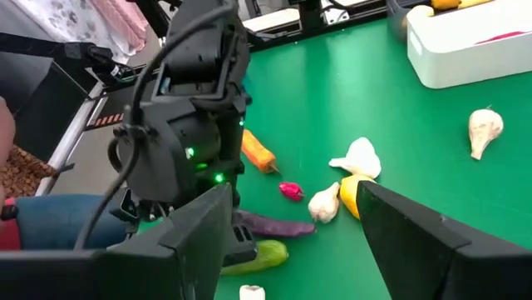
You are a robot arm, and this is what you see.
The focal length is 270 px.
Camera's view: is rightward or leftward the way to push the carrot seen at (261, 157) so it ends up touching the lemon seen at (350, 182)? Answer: rightward
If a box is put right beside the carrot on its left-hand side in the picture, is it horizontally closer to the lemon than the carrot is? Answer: no
